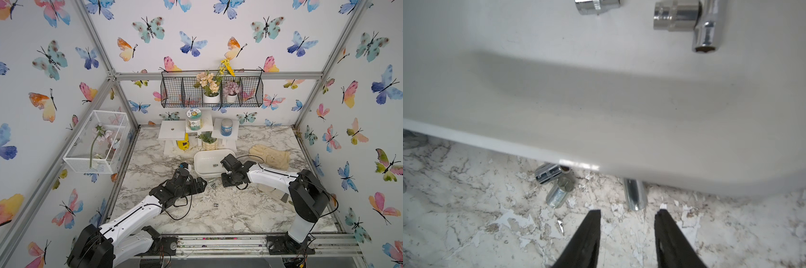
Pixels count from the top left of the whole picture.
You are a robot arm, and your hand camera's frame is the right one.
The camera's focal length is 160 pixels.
Q: Is the gripper lined up with the long socket located at (635, 193) to within 0.7 cm? Write 1 for yes and 0 for no.
A: 0
Q: From the fingertips, how far forward (along the gripper axis) is the long socket located at (635, 193)?
A: 3.3 cm
